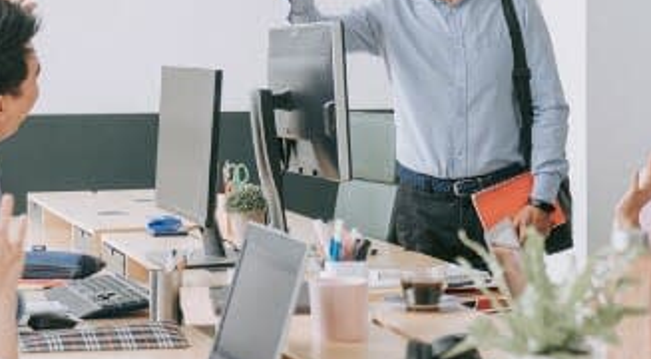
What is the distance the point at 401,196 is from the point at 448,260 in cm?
32

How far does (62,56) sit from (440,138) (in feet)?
8.28

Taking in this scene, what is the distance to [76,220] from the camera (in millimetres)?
5532

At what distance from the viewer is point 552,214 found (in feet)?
15.1

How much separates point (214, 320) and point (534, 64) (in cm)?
182

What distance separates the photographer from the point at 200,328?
11.2 feet

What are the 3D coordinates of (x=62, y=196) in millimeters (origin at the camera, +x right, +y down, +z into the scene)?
(-1063, 68, 6538)

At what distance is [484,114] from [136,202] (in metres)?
1.84

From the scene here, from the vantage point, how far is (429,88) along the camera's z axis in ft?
15.7

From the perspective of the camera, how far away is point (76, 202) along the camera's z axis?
6.26m

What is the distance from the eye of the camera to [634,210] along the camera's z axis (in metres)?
3.60

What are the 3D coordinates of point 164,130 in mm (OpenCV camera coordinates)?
(-432, -131, 4323)

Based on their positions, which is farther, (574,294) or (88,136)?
(88,136)

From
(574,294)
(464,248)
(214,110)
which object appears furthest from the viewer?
(464,248)

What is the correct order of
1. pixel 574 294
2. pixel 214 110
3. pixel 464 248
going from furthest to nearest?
pixel 464 248 → pixel 214 110 → pixel 574 294

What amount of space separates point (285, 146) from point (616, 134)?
147 centimetres

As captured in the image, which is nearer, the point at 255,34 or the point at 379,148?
the point at 379,148

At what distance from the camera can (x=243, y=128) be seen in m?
7.07

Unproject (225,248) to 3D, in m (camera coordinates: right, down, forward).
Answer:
(-0.27, 0.18, 4.36)

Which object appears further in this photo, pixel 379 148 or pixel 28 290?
pixel 379 148

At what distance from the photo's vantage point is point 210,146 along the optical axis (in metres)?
3.86

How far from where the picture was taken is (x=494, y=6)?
4.79 metres

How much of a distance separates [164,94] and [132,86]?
263 centimetres
